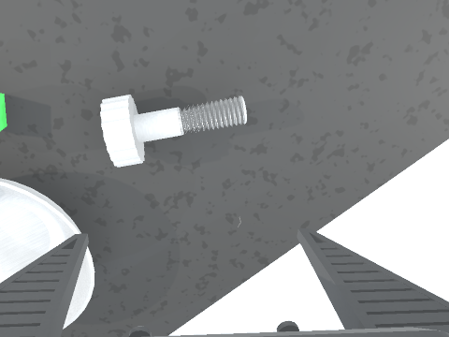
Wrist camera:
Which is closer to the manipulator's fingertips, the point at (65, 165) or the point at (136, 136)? the point at (136, 136)
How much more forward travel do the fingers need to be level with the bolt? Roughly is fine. 105 millimeters
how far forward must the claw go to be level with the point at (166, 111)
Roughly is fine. 111 millimeters
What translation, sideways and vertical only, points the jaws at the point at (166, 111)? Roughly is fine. 10 millimeters left and 20 millimeters up
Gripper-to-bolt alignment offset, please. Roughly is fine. 15 millimeters left and 13 millimeters up
